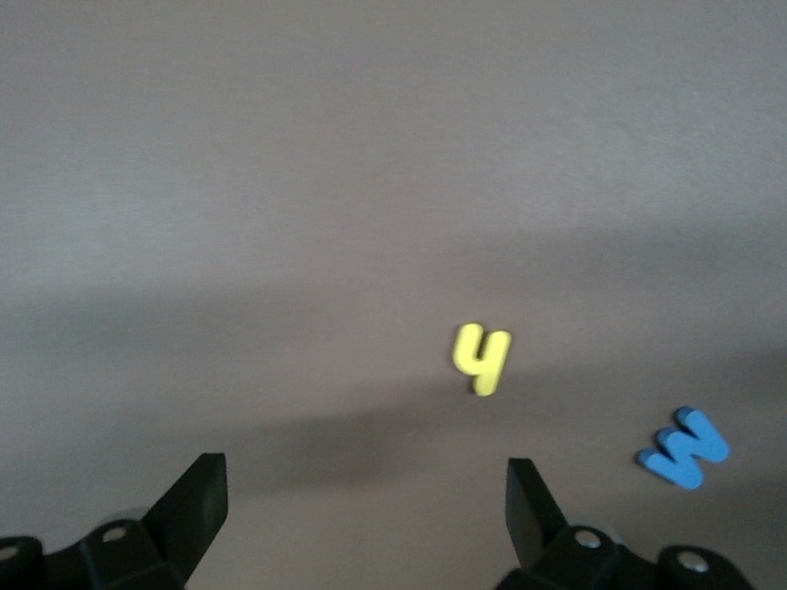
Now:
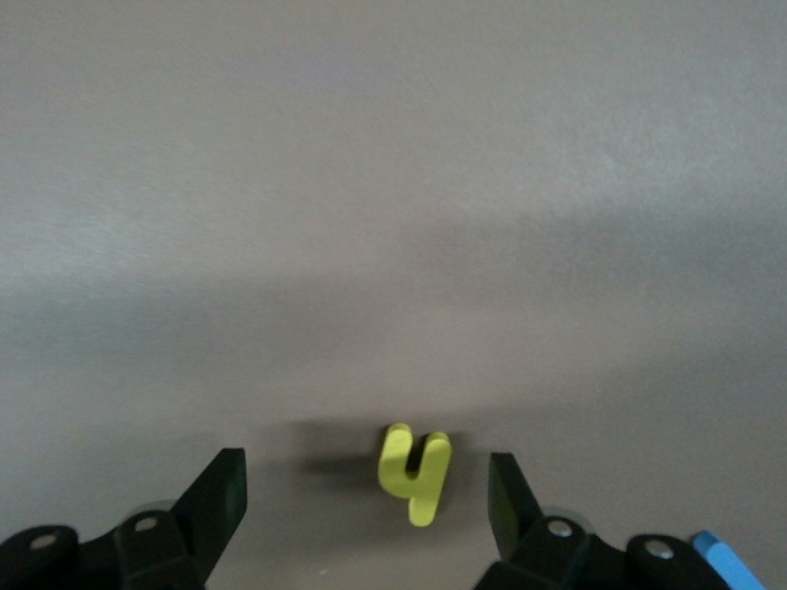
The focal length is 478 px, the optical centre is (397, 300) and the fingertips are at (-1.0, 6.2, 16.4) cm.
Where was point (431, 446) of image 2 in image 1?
[491, 337]
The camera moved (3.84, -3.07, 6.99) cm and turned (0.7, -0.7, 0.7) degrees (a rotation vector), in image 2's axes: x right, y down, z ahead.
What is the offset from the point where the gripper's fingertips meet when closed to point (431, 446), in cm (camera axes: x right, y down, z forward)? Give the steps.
Same point in image 1: (491, 337)
Lens distortion: small
With the camera's turn undone = (491, 337) rotated by (-0.7, 0.7, -0.7) degrees = (498, 342)
Shift in y = 342 - 446 = -104 px
Pixels from centre = 342 - 300 = 42 px
Depth = (focal length * move down - pixels from centre * move ahead) / shift = (478 * (-3.07) - 42 * 6.99) / (-104) = (-1467.46 - 293.58) / (-104) = -1761.04 / (-104) = 16.9 cm
Right of the camera = (x - centre x) * depth / focal length = (431 - 397) * 16.9 / 478 = 1.2 cm
Down from the camera = (y - centre y) * depth / focal length = (446 - 300) * 16.9 / 478 = 5.2 cm
Offset = (right, down, depth) - fingertips = (1.2, 5.2, 16.9) - (-1.0, 6.2, 16.4) = (2.2, -1.0, 0.5) cm
Would the fingertips close on that exact spot? maybe
